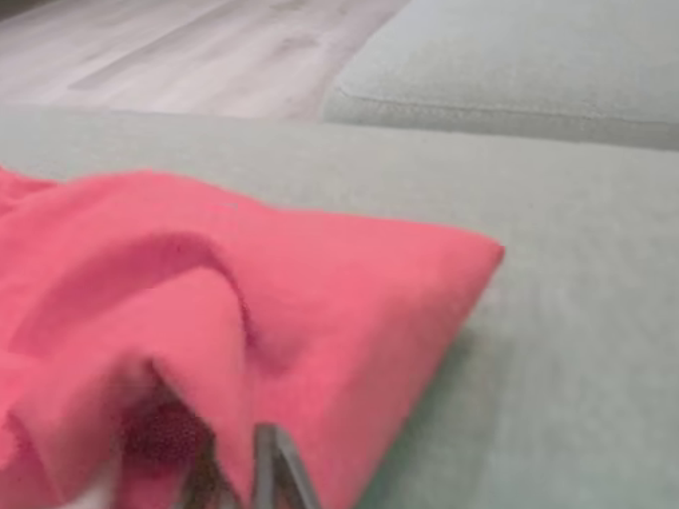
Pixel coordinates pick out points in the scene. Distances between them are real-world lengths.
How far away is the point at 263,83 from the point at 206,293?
165.6 centimetres

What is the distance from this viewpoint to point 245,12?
94.80 inches

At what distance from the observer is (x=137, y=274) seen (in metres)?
0.160

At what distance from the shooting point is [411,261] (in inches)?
6.53

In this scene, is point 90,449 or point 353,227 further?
point 353,227

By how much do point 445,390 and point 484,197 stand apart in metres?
0.121

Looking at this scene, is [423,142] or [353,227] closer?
[353,227]

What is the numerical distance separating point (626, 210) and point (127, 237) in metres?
0.190

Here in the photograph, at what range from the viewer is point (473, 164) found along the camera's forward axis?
31.2cm

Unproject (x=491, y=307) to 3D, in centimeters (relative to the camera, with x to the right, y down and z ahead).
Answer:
(4.6, 1.7, 21.0)

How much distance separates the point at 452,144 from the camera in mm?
341

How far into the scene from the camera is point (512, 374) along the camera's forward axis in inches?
7.20

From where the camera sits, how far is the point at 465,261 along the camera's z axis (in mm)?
175

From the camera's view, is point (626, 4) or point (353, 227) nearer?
point (353, 227)

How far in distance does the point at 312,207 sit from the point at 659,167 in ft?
0.503

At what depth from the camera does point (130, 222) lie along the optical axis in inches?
6.76

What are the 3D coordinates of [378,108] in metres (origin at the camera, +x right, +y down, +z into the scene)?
(0.028, -0.110, 0.560)
